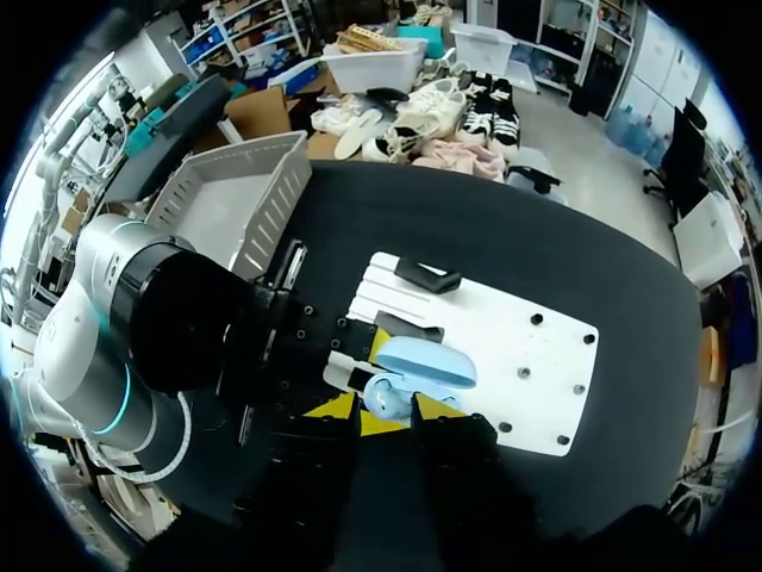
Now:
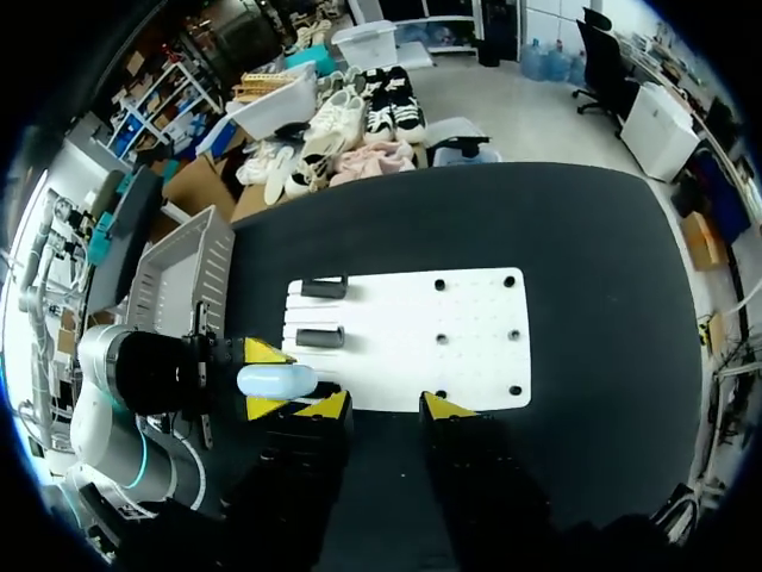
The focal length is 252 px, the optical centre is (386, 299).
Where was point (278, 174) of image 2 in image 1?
[358, 132]
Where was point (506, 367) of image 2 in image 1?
[563, 417]
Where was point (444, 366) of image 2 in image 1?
[517, 400]
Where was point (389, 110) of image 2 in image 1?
[491, 118]
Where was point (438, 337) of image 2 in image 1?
[522, 370]
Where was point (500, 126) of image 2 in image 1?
[568, 173]
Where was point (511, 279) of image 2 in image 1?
[591, 337]
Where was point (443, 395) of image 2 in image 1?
[508, 428]
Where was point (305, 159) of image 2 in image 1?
[397, 128]
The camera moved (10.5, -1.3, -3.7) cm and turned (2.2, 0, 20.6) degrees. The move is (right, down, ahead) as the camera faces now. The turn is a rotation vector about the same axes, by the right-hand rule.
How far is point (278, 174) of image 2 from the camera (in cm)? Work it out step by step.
In image 1: (358, 132)
Lens distortion: too large to triangulate
Depth by eye ≈ 73.6 cm
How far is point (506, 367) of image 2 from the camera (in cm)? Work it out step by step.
In image 1: (563, 417)
Lens distortion: too large to triangulate
Depth by eye ≈ 24.1 cm
